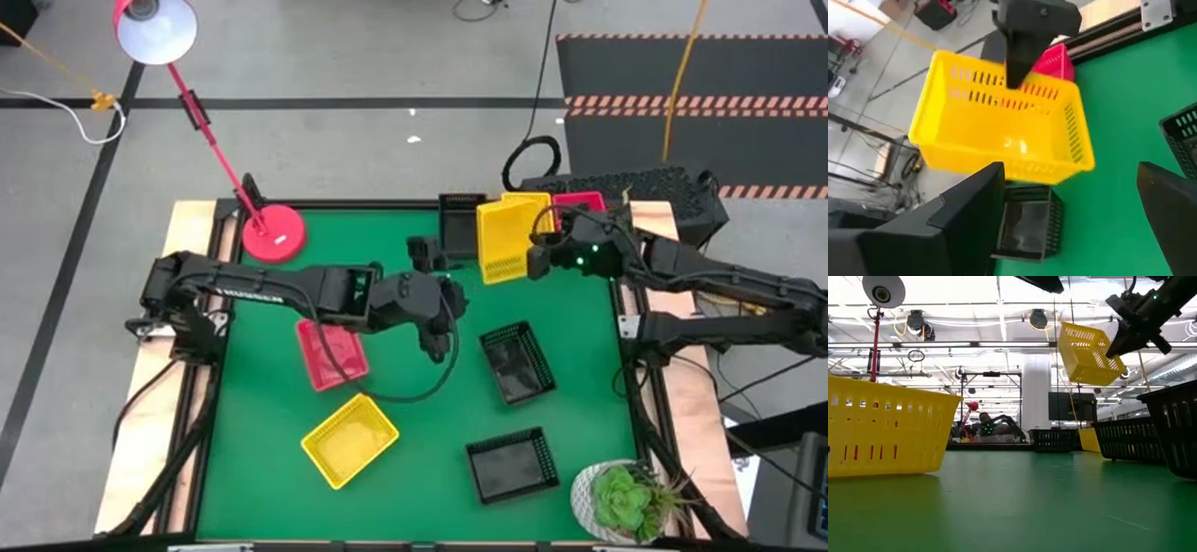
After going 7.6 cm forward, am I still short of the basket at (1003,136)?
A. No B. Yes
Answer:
B
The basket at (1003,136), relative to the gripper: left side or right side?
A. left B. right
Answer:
A
